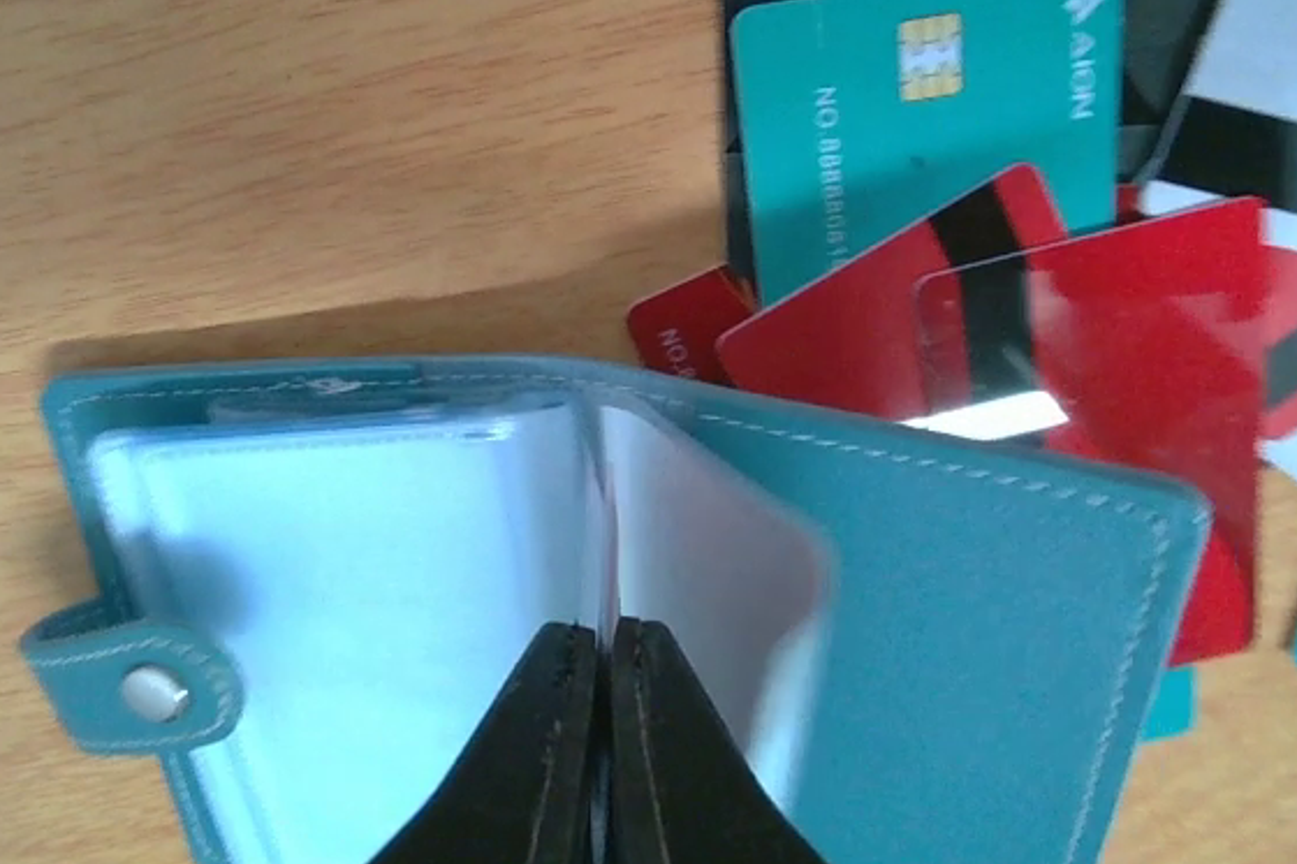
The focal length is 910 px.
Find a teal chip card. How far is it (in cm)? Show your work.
Location: (890, 96)
Edge pixels: (744, 157), (1116, 95)
Size in the image = sqrt((1116 - 744)^2 + (157 - 95)^2) = 377 px
Actual size ≈ 5.4 cm
Distance from the camera = focal length * actual size / size in the image = 910 * 5.4 / 377 = 13.0 cm
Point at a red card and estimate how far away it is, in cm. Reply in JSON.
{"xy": [832, 346], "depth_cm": 13.9}
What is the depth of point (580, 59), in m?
0.127
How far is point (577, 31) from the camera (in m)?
0.126
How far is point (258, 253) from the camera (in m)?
0.135
